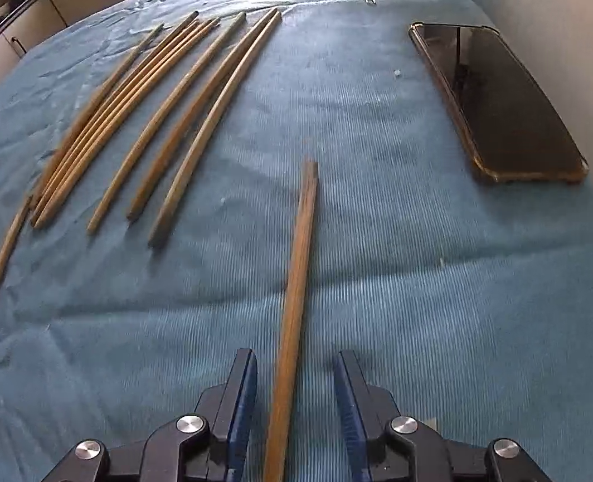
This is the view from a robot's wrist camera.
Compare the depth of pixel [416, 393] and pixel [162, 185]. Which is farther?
pixel [162, 185]
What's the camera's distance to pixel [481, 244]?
141 mm
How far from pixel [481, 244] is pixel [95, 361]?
192 mm
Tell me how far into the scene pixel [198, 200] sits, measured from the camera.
175 mm
